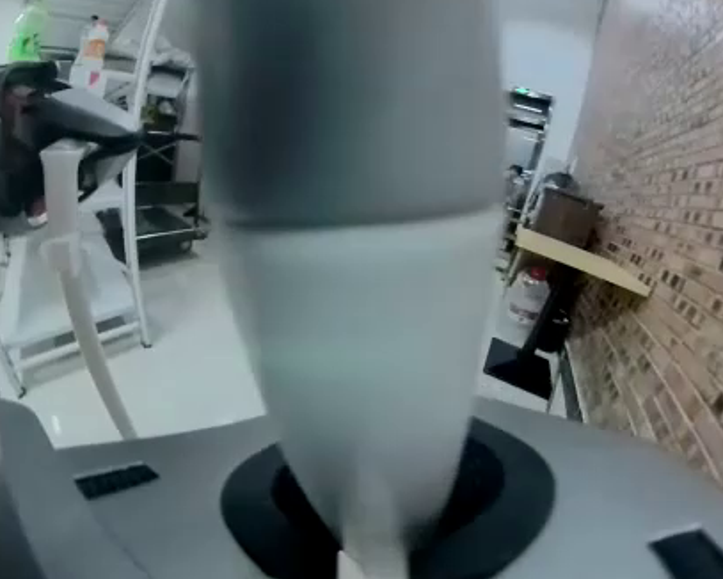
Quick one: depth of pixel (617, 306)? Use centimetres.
Somewhere near 94.0cm.
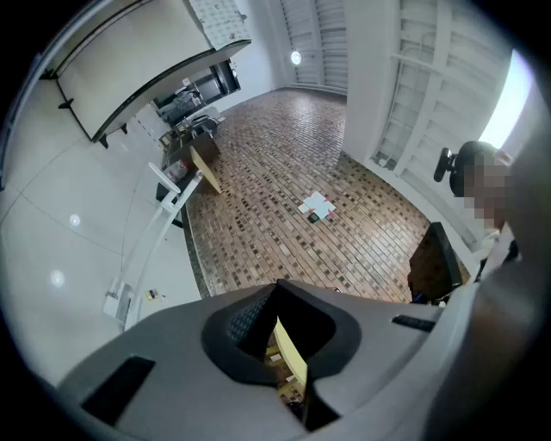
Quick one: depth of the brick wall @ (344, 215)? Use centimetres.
Somewhere near 119.7cm.
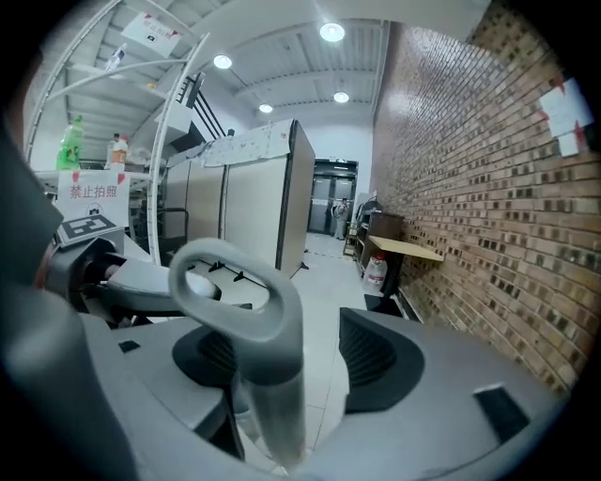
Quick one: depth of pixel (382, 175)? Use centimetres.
Somewhere near 318.2cm.
